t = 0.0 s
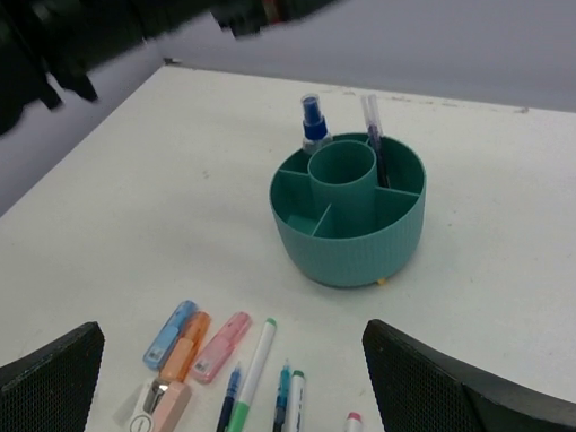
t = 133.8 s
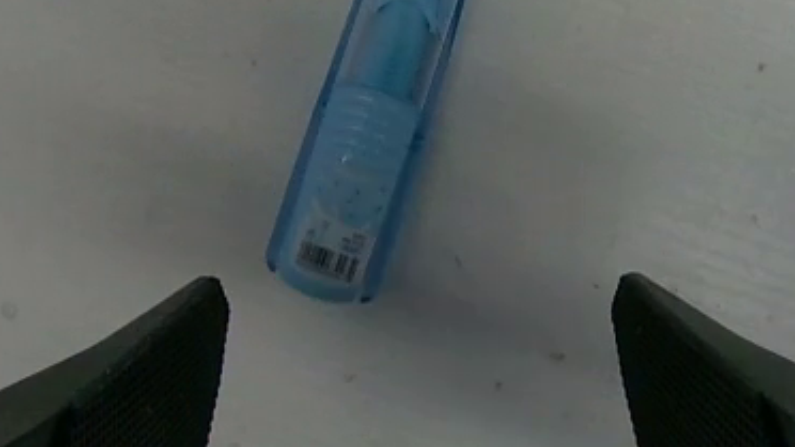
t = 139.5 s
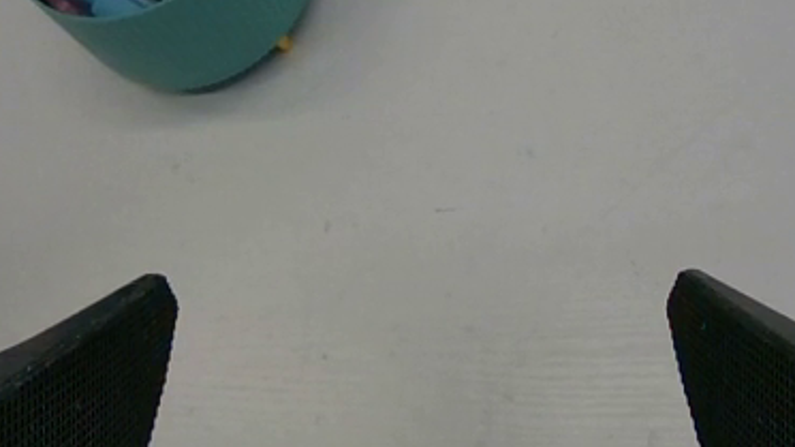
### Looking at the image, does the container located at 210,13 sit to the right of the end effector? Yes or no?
No.

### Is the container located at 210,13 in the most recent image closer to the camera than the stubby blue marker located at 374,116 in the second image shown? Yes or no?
No.

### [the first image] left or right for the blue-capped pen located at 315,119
Right.

